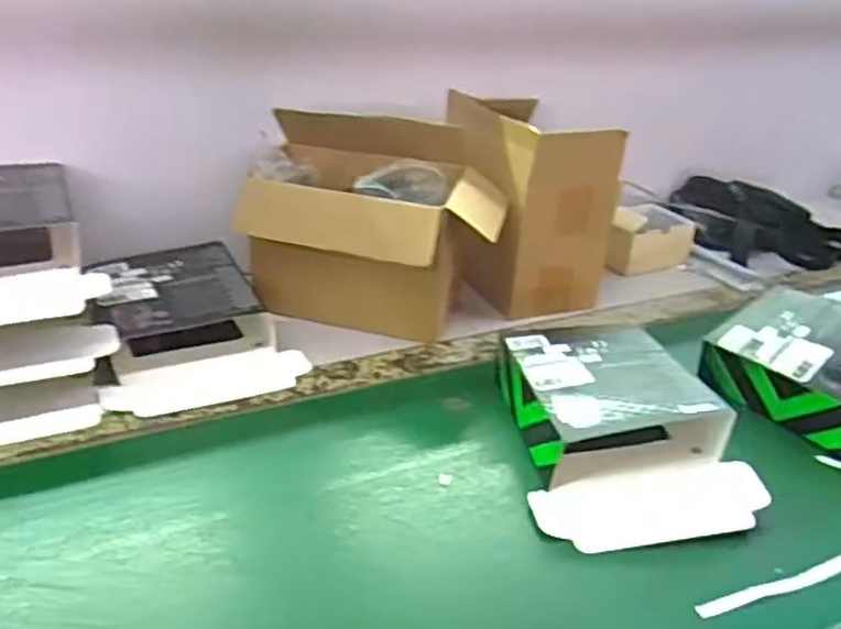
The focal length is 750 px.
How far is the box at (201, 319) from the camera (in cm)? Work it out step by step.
Opposite edges: (100, 402), (309, 361)
Real span ≈ 23.0 cm
Apparent span = √((309 - 100)² + (402 - 361)²) = 213 px
Distance = focal length × real span / apparent span = 750 × 23.0 / 213 = 81.0 cm
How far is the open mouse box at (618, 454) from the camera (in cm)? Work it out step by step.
Opposite edges: (527, 496), (771, 496)
Real span ≈ 22.4 cm
Apparent span = 771 - 527 = 244 px
Distance = focal length × real span / apparent span = 750 × 22.4 / 244 = 68.9 cm
